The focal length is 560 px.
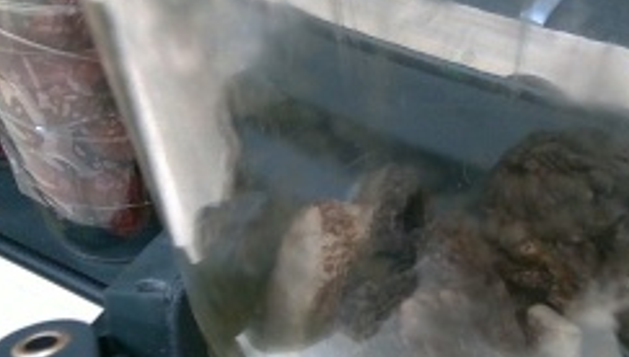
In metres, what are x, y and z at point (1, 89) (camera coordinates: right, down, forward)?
(-0.085, -0.024, 0.166)

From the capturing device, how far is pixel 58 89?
16.4 centimetres

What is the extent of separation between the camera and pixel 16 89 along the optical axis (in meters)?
0.164

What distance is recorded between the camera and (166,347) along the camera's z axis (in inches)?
2.84

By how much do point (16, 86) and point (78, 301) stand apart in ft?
0.294

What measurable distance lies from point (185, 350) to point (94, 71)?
114 mm

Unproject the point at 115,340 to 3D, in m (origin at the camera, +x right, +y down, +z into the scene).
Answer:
(-0.025, 0.020, 0.074)

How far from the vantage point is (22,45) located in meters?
0.154

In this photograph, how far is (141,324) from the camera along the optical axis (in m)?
0.073

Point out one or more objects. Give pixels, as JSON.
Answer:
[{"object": "glass jar", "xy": [459, 267]}]

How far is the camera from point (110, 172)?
0.185 metres

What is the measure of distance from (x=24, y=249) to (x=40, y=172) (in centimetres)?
4.9

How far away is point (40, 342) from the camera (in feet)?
0.225

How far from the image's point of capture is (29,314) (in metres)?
0.216
